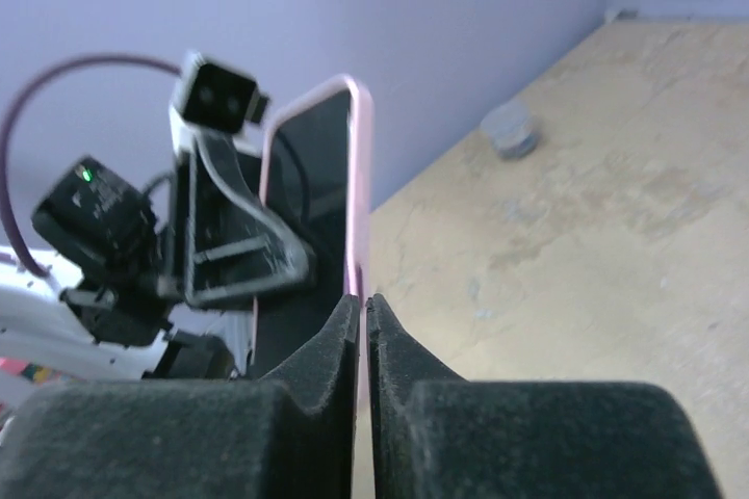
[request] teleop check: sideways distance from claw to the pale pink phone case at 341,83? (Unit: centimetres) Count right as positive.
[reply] -1.0
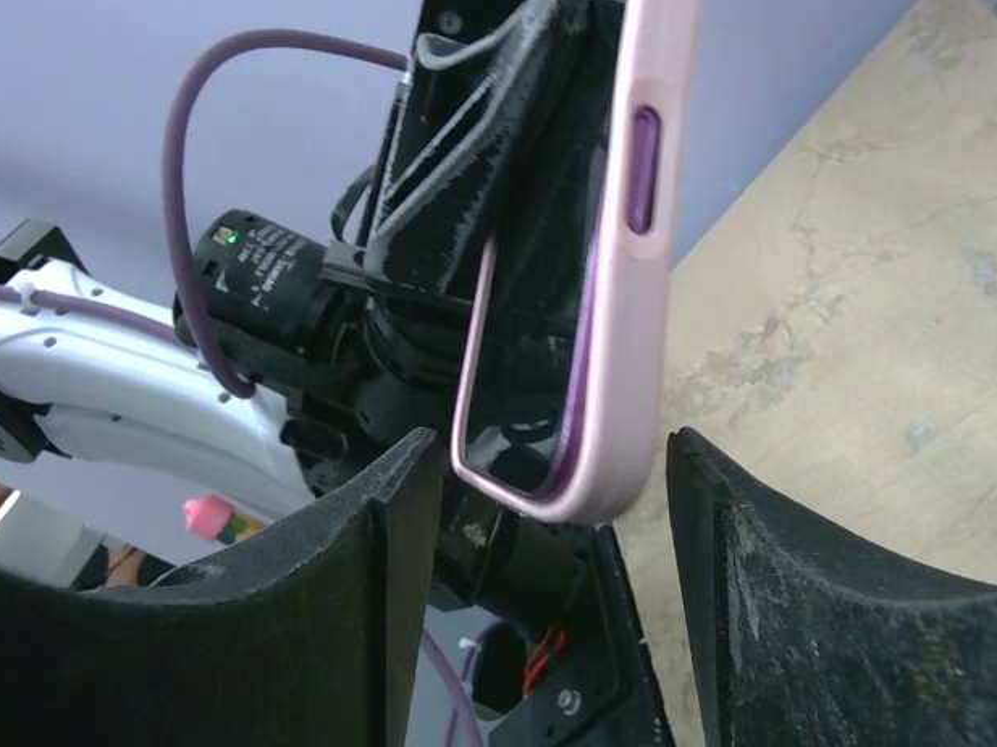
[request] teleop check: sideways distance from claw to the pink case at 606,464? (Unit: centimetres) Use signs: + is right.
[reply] +0.8
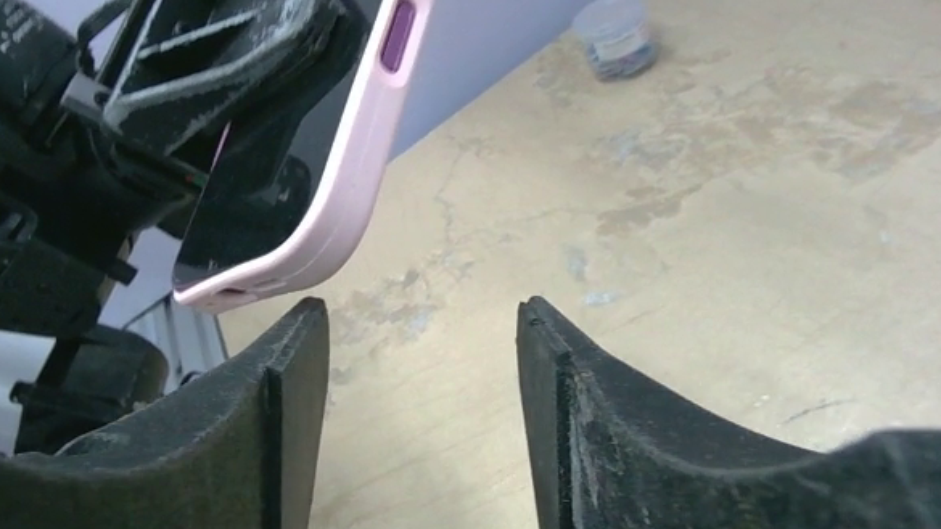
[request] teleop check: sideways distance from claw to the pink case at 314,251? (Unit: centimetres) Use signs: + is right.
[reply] -1.9
